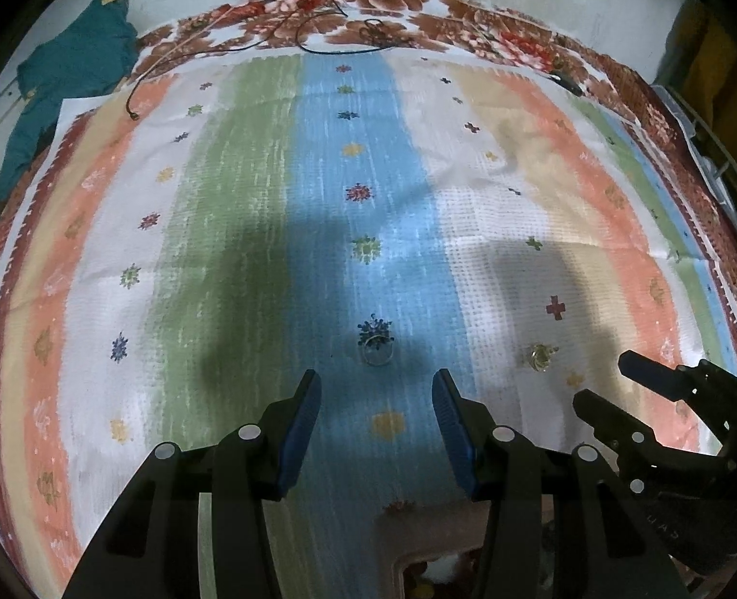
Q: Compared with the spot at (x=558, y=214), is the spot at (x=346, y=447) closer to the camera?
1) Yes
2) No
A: 1
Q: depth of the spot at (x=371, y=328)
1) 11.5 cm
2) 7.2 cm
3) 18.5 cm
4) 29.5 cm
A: 3
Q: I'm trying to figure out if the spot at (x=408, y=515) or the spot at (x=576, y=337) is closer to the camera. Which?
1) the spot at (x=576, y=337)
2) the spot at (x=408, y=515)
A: 2
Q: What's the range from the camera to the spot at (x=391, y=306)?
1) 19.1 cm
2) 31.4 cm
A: 1
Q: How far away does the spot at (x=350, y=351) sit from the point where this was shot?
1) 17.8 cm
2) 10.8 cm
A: 1
